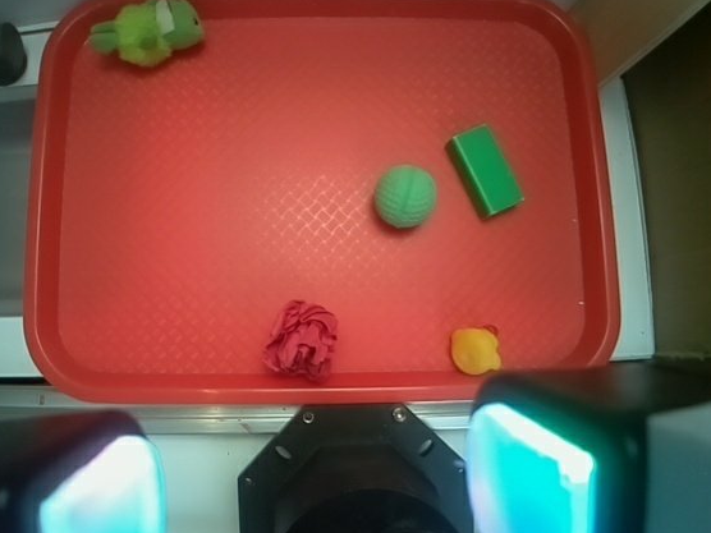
Is the red tray seen at (315,50) or the red paper seen at (302,340) the nearer one?
the red paper

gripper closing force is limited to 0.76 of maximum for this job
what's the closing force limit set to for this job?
it's limited to 0.76 of maximum.

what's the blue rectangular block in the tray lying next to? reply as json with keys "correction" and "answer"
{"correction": "the rectangular block is green, not blue", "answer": "a green textured ball"}

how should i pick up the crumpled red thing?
pinch it gently, don't crush it

What depth does the camera see the green plush toy seen at (147,30) at?
290 millimetres

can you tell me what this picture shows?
a red tray seen from above with a green fuzzy toy, a green ball, a green block, a crumpled red thing and a small yellow toy spread around in it, with parts of a gripper at the bottom edge.

